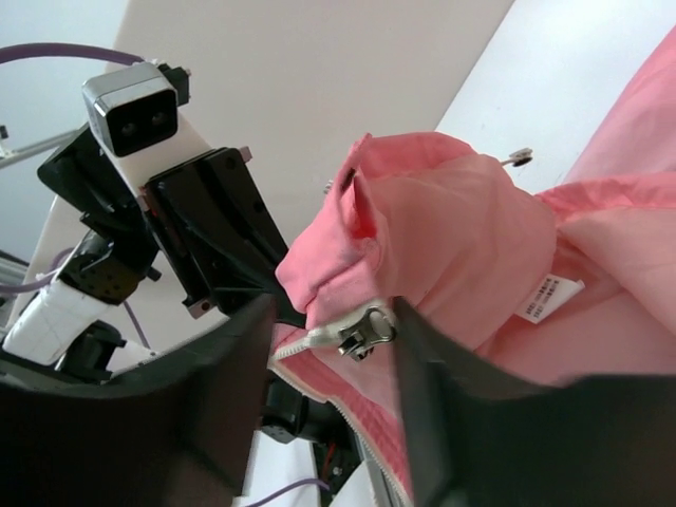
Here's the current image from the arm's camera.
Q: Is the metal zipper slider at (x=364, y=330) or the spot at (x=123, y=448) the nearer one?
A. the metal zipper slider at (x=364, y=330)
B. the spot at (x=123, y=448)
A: B
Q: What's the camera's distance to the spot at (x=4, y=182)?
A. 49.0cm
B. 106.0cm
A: B
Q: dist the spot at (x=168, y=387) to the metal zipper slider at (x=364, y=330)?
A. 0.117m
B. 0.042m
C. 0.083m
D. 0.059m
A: C
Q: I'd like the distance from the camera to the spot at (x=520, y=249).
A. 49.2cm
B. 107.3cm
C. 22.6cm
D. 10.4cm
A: C
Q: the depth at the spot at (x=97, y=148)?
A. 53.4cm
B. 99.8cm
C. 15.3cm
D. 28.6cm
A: D
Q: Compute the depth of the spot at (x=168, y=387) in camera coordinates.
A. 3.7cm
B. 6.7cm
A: B
